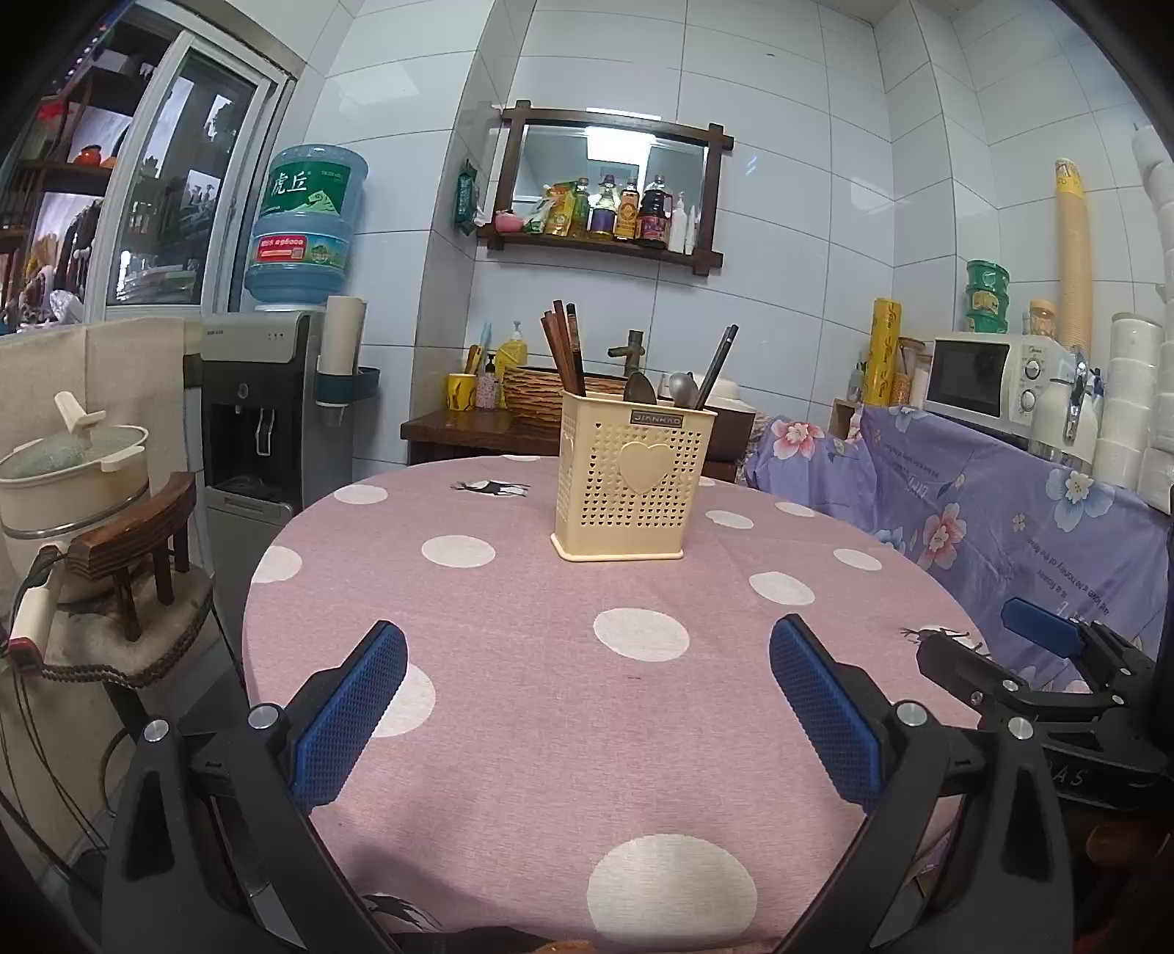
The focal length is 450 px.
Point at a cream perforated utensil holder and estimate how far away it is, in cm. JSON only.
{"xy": [629, 461], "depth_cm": 40.4}
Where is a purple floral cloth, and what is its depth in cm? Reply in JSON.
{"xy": [927, 508], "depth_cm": 84.3}
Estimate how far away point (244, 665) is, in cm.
20.9
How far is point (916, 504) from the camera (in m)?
0.894
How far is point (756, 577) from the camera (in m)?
0.431
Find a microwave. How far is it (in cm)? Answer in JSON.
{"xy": [968, 376], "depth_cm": 82.6}
